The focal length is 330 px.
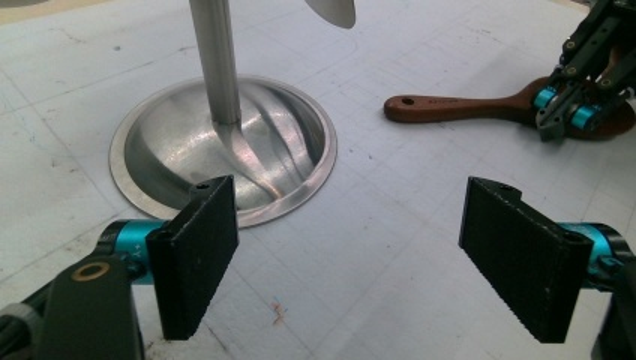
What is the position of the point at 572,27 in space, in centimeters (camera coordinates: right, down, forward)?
(32.2, -19.3, 40.9)

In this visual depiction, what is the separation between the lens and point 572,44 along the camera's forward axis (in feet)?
0.80

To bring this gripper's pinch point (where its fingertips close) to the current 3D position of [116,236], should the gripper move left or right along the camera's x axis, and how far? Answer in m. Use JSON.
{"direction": "left", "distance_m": 0.057}

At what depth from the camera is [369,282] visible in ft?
0.56

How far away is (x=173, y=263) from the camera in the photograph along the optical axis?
0.223ft

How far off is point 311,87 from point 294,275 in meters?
0.16

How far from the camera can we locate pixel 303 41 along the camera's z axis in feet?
1.05

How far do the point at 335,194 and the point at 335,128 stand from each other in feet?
0.20

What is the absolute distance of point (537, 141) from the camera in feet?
0.84

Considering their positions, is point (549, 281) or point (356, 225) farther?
point (356, 225)

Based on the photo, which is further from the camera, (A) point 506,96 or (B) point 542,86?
(A) point 506,96

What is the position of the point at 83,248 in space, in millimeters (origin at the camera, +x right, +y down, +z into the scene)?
(-121, 35, 166)

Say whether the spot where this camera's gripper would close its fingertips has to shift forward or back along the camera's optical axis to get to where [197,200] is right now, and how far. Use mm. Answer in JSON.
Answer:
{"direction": "back", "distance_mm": 27}

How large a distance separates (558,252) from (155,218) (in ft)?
0.59

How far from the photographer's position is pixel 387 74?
29.8 cm

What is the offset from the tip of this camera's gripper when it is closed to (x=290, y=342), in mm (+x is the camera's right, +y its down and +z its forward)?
(-22, 67, 34)

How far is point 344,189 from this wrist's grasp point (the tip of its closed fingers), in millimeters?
94

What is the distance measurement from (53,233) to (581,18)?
23.91 inches

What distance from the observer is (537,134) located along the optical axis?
26.4 cm

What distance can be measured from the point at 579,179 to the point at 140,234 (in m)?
0.28

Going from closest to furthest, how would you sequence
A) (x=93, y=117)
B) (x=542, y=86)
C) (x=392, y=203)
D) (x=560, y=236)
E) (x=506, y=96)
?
(x=560, y=236)
(x=392, y=203)
(x=93, y=117)
(x=542, y=86)
(x=506, y=96)

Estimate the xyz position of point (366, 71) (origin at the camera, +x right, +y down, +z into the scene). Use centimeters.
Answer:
(4.4, -9.9, 29.8)

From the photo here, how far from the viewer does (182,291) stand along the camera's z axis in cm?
7.0

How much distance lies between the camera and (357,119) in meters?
0.25

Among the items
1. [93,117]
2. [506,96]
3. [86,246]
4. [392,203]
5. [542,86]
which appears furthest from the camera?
[506,96]

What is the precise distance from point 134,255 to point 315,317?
10.4cm

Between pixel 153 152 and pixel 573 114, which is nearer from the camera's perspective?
pixel 153 152
